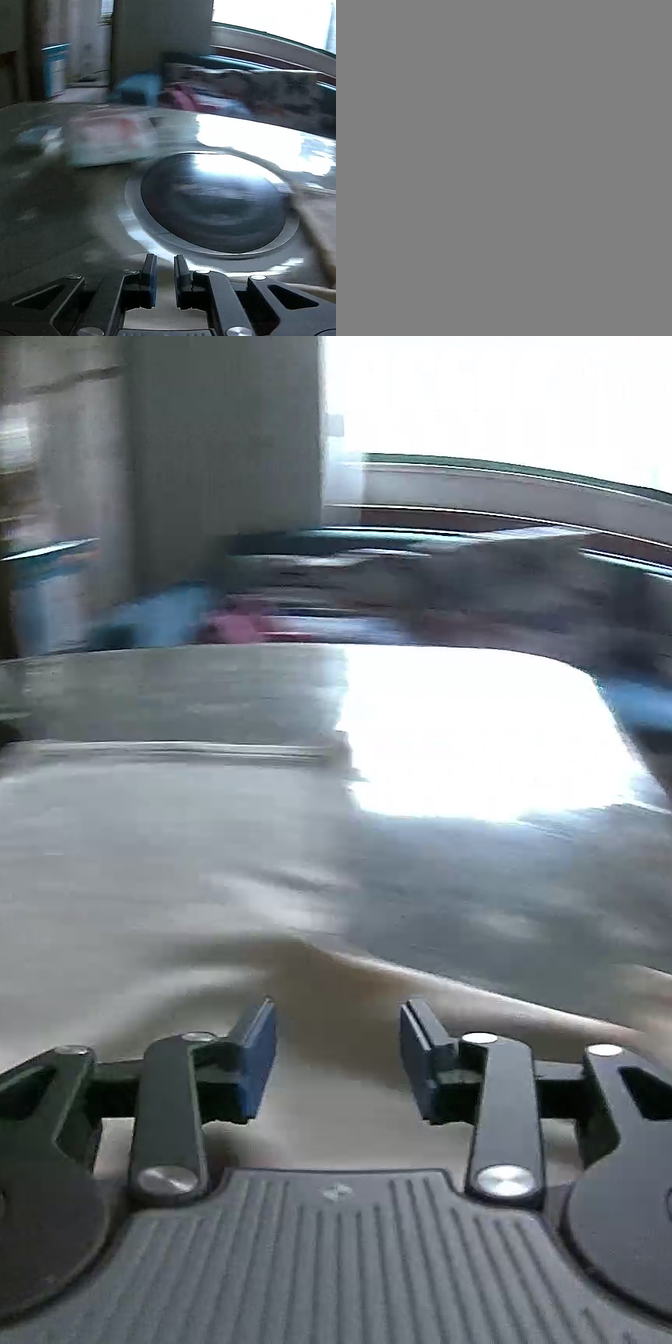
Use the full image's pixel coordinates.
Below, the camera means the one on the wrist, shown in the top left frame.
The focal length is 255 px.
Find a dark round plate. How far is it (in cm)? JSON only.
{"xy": [215, 203], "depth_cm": 32.5}
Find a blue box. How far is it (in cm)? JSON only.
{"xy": [55, 67], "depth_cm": 263.1}
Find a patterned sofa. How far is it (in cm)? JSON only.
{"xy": [266, 91], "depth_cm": 165.7}
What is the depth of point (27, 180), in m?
0.33
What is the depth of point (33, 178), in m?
0.33
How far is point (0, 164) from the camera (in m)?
0.36
